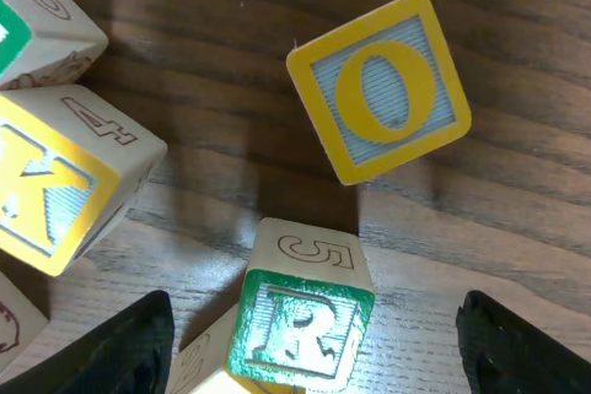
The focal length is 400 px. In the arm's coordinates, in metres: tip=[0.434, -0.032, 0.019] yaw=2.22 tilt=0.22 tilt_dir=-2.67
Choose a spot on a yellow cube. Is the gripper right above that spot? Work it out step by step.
Yellow cube: at (374, 74)
Going straight down, the gripper lands at: (308, 314)
Offset right in the picture ≈ 0.012 m
Offset up in the picture ≈ 0.056 m
Picture right, in the arm's axes = (cos(yaw), sin(yaw)) = (cos(2.22), sin(2.22)) = (-0.605, 0.797)
Picture up, in the arm's axes = (-sin(yaw), cos(yaw)) = (-0.797, -0.605)
Move = offset right × picture right + offset up × picture up = 0.012 × (-0.605, 0.797) + 0.056 × (-0.797, -0.605) = (-0.052, -0.024) m
Goal = tip + move = (0.434, -0.032) + (-0.052, -0.024) = (0.382, -0.056) m
Distance to move = √((-0.052)² + (-0.024)²) = 0.057 m
Lined up (within 0.02 m)? 0.057 ≥ 0.02, so no
